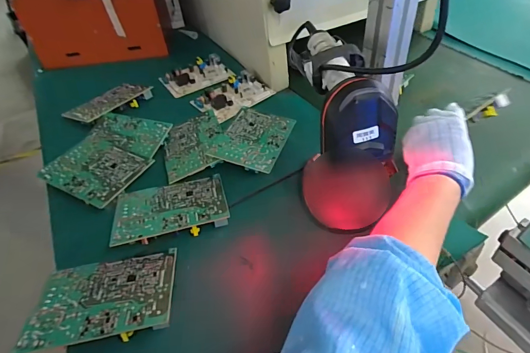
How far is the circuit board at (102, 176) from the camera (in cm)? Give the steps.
Endpoints: (38, 176), (153, 159)
True size ≈ 17.4 cm
Size in the image = √((153 - 38)² + (176 - 159)²) = 116 px
Focal length ≈ 340 px
Distance = focal length · true size / size in the image = 340 · 17.4 / 116 = 51.0 cm
